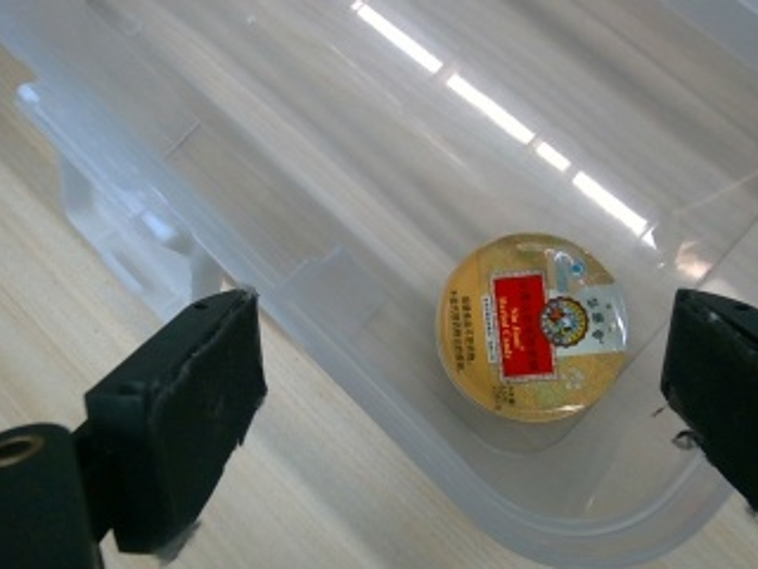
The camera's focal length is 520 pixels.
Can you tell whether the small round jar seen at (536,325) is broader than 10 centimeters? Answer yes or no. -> No.
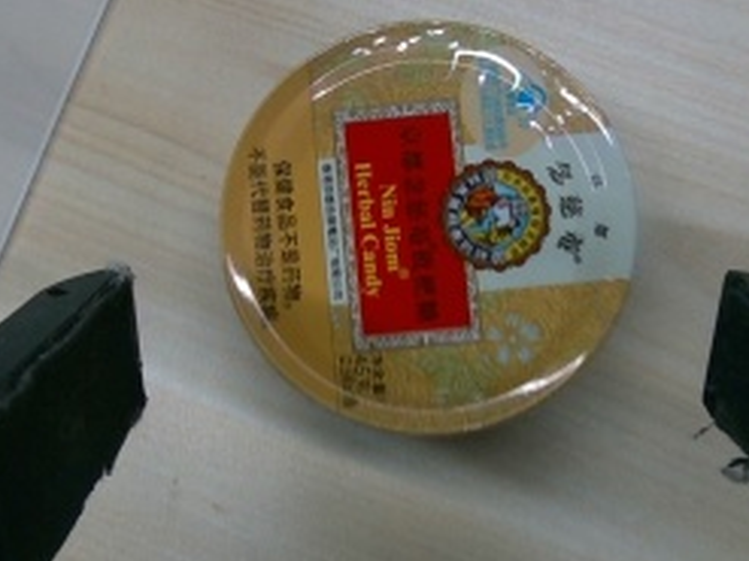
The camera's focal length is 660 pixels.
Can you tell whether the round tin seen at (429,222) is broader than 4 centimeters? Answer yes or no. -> Yes.
